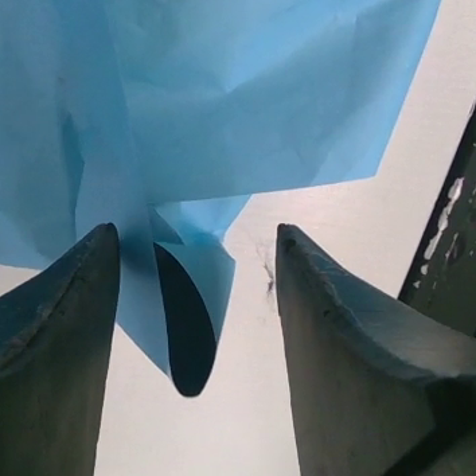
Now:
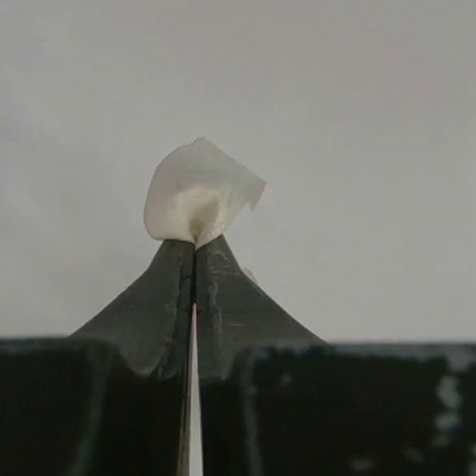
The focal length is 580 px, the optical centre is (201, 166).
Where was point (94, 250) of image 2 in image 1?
out of view
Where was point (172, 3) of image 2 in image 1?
out of view
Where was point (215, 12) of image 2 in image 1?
out of view
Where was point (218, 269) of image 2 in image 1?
on the gripper
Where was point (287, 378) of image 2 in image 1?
on the gripper
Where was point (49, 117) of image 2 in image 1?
out of view
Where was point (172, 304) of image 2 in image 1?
on the gripper
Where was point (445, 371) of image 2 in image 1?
on the gripper
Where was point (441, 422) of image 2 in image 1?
on the gripper
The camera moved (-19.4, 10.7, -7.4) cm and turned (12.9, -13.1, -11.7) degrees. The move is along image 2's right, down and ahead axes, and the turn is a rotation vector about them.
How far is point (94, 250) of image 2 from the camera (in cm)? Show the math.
In image 1: out of view, so can't triangulate
Depth by eye: about 36.0 cm
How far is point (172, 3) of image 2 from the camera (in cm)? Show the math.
In image 1: out of view, so can't triangulate
Depth by eye: about 32.2 cm
